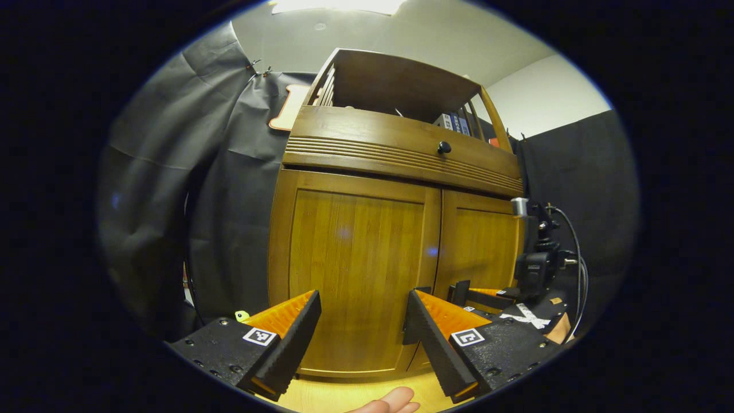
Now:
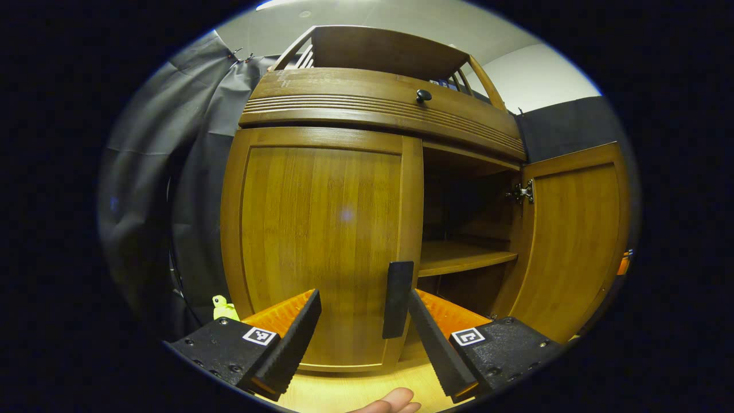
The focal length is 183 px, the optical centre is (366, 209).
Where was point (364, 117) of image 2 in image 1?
[395, 169]
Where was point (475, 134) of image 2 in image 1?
[483, 180]
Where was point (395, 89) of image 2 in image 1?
[420, 140]
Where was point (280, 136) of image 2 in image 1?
[325, 183]
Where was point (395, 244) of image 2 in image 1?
[416, 274]
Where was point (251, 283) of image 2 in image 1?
hidden
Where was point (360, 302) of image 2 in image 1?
[385, 318]
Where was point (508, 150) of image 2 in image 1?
[509, 192]
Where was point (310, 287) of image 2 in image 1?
[347, 308]
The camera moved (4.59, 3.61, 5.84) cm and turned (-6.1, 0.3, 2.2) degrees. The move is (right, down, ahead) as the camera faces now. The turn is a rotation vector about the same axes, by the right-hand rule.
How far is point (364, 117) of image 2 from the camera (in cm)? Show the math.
Match in image 1: (395, 169)
Lens distortion: too large to triangulate
Depth by eye ~ 21.7 cm
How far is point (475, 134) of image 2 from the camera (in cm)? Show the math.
Match in image 1: (483, 180)
Lens distortion: too large to triangulate
Depth by eye ~ 24.6 cm
